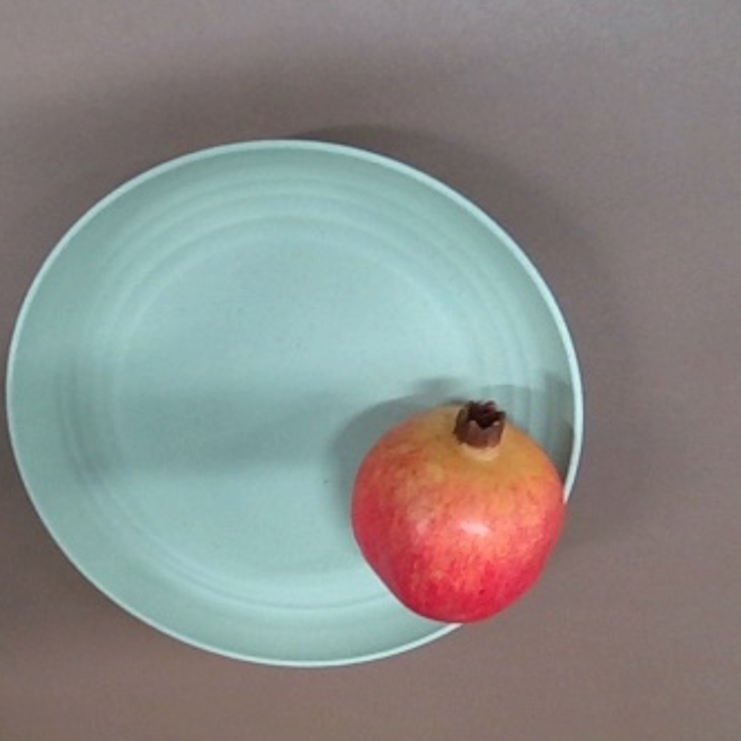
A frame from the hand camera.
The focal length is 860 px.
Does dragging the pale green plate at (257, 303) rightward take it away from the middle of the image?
No
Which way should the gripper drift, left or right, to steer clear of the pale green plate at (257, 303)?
Right
